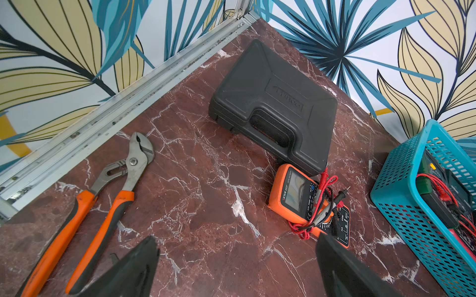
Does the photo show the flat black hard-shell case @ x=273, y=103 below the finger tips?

No.

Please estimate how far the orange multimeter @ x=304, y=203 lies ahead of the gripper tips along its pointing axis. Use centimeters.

15 cm in the pointing direction.

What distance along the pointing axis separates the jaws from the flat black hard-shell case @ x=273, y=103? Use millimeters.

That'd be 241 mm.

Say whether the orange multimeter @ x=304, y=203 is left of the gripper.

No.

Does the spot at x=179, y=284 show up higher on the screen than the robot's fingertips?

No.

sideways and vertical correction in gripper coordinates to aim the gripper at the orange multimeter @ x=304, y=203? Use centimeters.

Go 11 cm to the right and 12 cm down.

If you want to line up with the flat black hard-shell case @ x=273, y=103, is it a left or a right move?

Pretty sure it's right.

